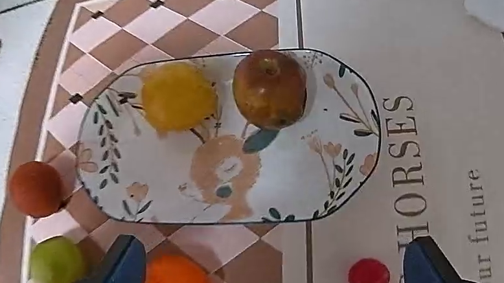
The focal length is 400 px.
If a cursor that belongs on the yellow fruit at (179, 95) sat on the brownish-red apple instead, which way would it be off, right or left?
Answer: right
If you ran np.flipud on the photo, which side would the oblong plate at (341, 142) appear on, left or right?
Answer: right
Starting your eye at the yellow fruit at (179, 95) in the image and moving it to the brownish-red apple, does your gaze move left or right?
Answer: right
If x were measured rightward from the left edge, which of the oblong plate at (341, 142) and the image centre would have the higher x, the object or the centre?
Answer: the object
